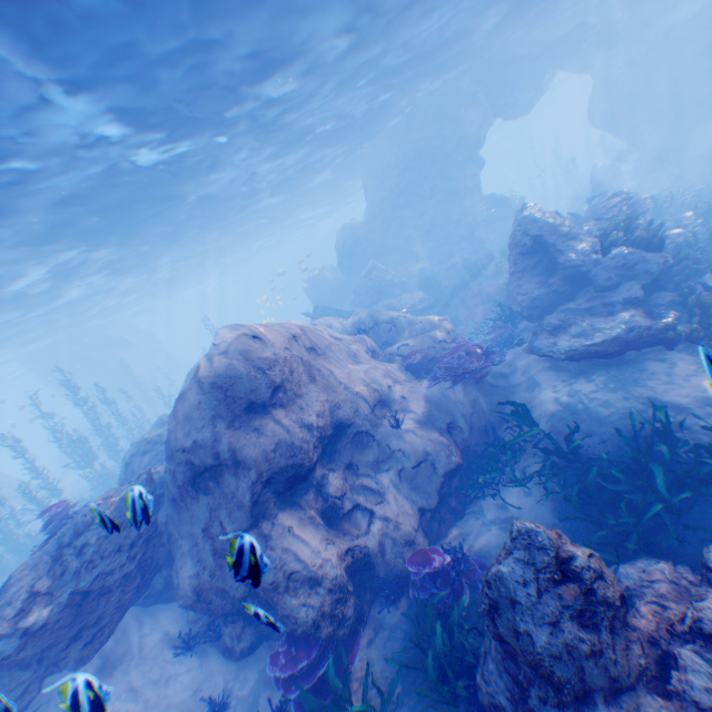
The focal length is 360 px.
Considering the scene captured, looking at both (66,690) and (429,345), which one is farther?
(429,345)

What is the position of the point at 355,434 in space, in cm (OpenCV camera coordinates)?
(-1, 194, 880)

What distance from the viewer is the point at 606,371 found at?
821cm

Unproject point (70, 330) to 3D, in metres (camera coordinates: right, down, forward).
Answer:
(-30.03, -2.63, 37.47)

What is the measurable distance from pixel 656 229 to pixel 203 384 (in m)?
13.1

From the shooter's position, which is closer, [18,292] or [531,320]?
[531,320]

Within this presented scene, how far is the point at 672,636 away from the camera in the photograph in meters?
3.78

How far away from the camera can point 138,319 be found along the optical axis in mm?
54781

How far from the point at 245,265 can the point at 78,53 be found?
50.0m

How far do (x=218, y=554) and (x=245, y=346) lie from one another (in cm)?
415

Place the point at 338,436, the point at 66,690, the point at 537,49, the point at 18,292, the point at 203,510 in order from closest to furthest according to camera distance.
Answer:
the point at 66,690 < the point at 203,510 < the point at 338,436 < the point at 18,292 < the point at 537,49

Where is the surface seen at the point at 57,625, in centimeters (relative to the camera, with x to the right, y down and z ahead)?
(-519, 468, 618)

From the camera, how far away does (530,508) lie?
7.51 metres

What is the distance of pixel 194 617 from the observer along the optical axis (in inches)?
306

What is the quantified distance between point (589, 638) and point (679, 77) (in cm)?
3352

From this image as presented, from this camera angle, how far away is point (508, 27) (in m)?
19.2

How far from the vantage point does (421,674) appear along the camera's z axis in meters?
5.41

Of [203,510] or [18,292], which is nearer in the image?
[203,510]

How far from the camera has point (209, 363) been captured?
24.0 feet

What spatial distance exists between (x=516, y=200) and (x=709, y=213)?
14673 millimetres

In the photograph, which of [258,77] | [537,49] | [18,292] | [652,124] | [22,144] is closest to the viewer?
[22,144]

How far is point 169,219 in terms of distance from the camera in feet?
69.7

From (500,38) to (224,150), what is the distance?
1693cm
